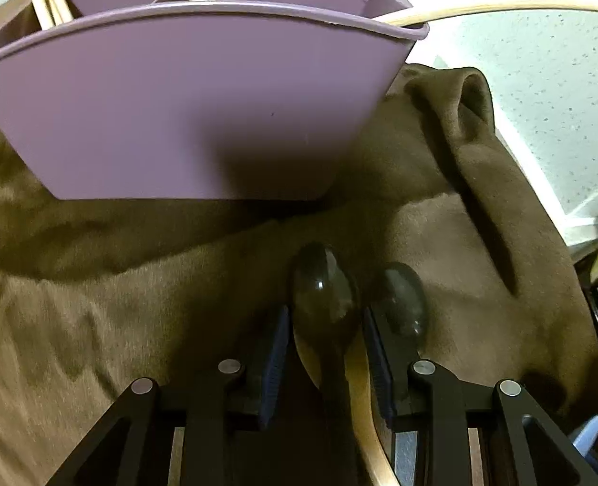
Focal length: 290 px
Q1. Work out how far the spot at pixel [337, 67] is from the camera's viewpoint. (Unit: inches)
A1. About 3.0 inches.

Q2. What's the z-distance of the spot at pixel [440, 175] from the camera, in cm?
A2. About 16.5 centimetres.

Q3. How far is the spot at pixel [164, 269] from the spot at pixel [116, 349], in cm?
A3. About 4.3 centimetres.

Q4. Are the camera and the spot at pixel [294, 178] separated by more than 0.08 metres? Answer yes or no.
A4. Yes.

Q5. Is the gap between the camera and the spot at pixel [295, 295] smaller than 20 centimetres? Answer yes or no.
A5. Yes.

